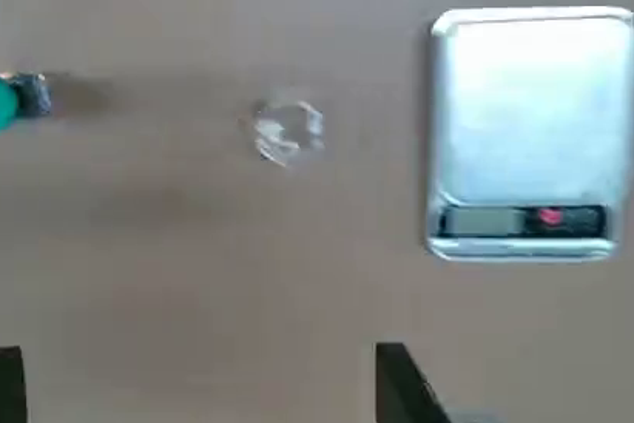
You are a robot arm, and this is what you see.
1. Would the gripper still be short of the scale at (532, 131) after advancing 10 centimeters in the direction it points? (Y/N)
Y
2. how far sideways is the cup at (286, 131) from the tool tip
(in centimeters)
4.8 centimeters to the right
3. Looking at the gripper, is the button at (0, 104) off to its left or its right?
left
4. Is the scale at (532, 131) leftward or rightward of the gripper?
right
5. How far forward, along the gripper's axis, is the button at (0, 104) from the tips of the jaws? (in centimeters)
roughly 28.7 centimeters
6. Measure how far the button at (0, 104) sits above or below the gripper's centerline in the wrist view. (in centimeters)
4.7 centimeters up
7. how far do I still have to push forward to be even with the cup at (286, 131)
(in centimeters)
roughly 35.1 centimeters
